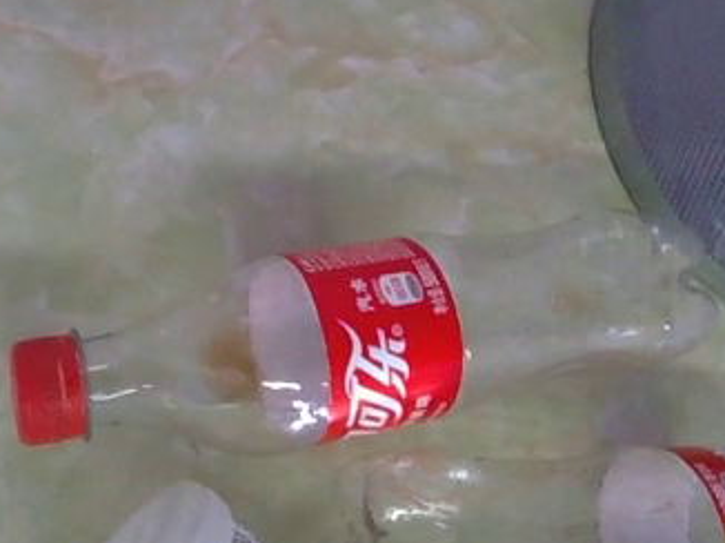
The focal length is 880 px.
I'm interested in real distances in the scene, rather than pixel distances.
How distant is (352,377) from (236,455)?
46 mm

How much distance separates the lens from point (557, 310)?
0.973 feet

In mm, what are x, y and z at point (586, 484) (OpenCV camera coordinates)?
(74, 70, 308)

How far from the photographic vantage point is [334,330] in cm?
25.5

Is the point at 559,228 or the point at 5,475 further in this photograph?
the point at 559,228

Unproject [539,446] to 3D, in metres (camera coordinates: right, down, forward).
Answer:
(0.067, 0.066, 0.350)

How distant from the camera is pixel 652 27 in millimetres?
373

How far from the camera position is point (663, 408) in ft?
1.240

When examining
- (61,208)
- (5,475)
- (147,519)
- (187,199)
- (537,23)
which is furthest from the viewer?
(537,23)

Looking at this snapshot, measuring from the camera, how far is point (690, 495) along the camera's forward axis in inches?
12.00

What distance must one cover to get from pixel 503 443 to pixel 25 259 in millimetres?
188

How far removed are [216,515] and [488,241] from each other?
0.126 meters

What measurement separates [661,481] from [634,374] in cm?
7.4

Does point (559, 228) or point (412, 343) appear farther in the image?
point (559, 228)

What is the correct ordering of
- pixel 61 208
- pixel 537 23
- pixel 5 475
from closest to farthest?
pixel 5 475
pixel 61 208
pixel 537 23

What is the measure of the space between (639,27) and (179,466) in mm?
264

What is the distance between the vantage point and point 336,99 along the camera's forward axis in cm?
34.2

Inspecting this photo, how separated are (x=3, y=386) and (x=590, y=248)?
7.92 inches

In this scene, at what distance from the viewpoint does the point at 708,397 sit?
0.389 meters

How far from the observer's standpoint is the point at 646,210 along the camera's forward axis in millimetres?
389

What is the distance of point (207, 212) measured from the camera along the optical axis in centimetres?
31.0

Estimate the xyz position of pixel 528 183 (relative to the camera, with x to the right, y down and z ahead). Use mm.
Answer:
(69, -37, 372)
